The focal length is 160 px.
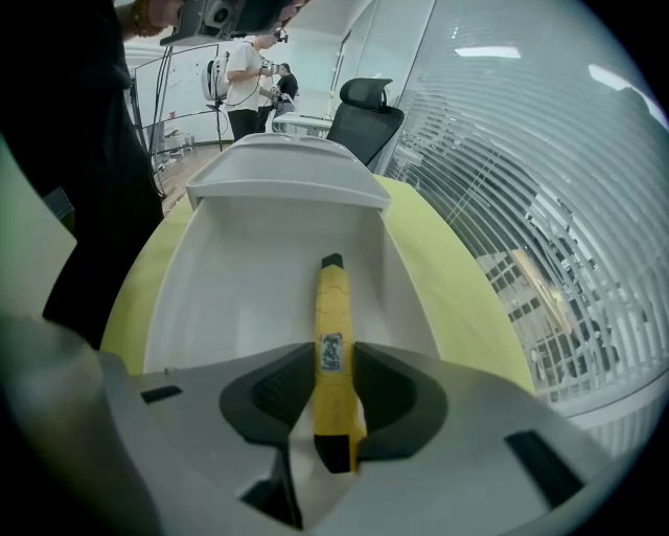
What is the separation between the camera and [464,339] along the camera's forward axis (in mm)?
159

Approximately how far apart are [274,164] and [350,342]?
186 mm

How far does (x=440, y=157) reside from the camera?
1.299 ft

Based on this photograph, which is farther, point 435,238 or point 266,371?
point 435,238

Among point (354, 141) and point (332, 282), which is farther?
point (354, 141)

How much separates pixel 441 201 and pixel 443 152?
6.57 inches

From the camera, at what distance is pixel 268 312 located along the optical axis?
13.1 cm

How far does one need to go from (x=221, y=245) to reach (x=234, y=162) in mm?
91

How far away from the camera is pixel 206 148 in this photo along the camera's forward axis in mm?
2122

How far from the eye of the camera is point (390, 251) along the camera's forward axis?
0.14 meters

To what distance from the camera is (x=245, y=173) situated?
0.12 metres

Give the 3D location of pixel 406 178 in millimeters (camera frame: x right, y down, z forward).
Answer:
(292, -356, 570)

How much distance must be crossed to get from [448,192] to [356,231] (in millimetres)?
406

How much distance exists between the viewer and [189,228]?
0.277 ft

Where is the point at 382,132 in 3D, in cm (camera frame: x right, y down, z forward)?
(19.5, -55.3, 52.9)

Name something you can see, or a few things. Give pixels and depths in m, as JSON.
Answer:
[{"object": "yellow utility knife", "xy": [332, 335], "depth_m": 0.110}, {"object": "open white box", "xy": [407, 282], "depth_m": 0.119}]

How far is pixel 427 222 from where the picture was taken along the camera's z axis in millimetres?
332

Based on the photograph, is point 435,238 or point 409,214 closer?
point 435,238
